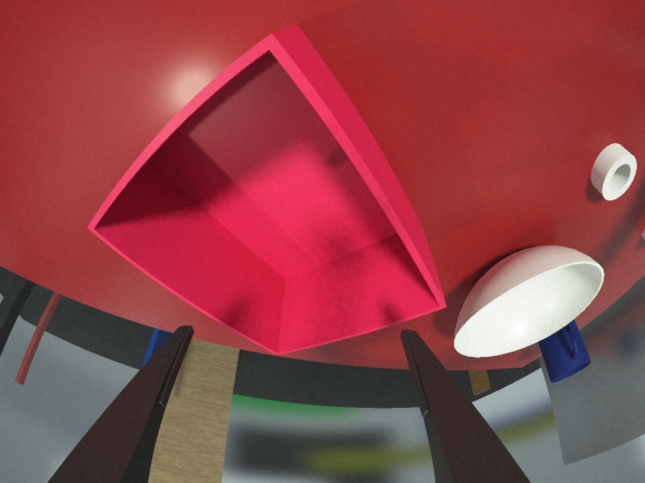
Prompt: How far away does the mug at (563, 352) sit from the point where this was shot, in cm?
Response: That's 32.9 centimetres.

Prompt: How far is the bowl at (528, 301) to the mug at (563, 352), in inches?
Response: Just about 6.9 inches.

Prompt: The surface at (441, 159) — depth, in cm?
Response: 18.4 centimetres from the camera.

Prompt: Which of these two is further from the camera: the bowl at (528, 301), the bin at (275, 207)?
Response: The bowl, by depth.

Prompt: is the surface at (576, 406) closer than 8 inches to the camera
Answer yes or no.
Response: No

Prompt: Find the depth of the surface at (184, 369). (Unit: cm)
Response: Looks like 212.0 centimetres.

